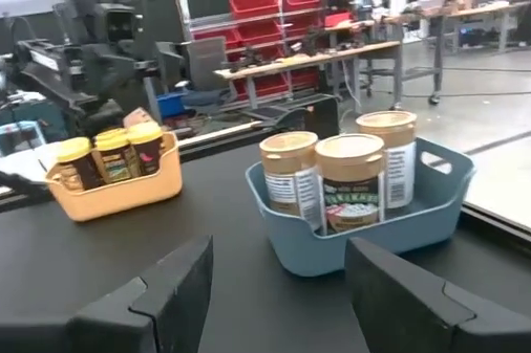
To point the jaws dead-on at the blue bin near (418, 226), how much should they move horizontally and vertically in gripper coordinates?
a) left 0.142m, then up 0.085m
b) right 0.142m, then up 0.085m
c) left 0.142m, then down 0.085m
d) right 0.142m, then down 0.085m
d) right 0.142m, then down 0.085m
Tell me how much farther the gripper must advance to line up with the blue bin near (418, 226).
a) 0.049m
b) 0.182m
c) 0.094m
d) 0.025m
b) 0.182m
